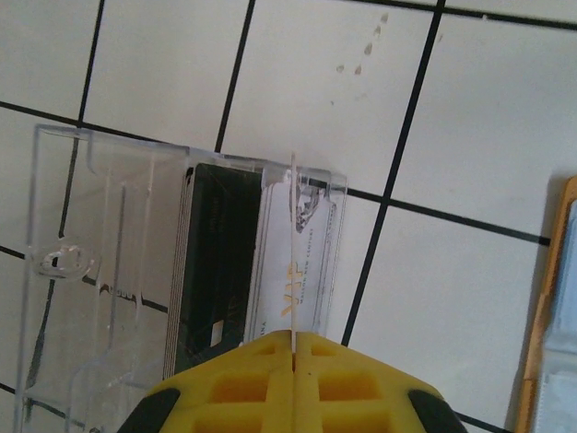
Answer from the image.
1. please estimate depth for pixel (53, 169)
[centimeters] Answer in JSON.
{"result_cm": 24.2}
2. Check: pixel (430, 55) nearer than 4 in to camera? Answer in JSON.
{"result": false}
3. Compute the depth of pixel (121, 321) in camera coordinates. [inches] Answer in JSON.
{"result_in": 9.2}
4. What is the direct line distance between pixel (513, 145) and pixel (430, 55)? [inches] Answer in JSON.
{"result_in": 2.4}
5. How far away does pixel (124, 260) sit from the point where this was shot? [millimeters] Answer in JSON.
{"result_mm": 231}
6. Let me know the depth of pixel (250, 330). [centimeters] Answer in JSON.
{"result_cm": 15.7}
